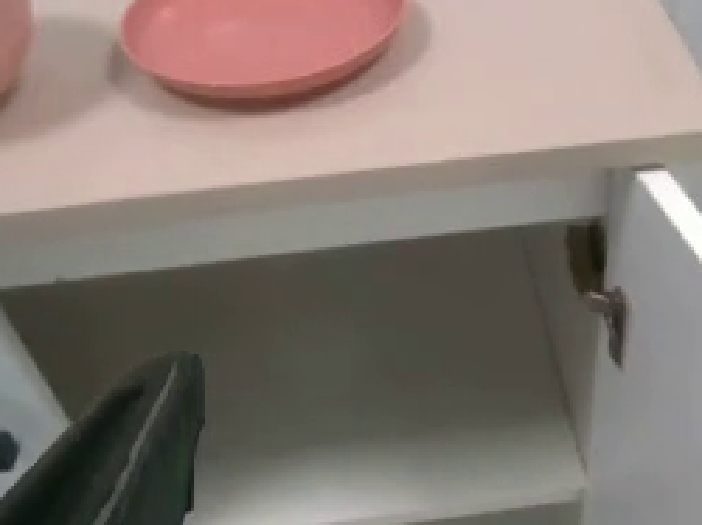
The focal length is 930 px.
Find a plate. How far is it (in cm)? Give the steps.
Location: (265, 23)
Endpoints: (122, 23), (400, 23)
Size in pixels = 400 − 122 = 278 px
Physical size ≈ 16.9 cm
Distance from the camera = focal length × physical size ÷ size in pixels = 930 × 16.9 ÷ 278 = 56.5 cm
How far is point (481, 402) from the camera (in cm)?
87.9
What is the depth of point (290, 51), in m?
0.583
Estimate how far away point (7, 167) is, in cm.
50.1
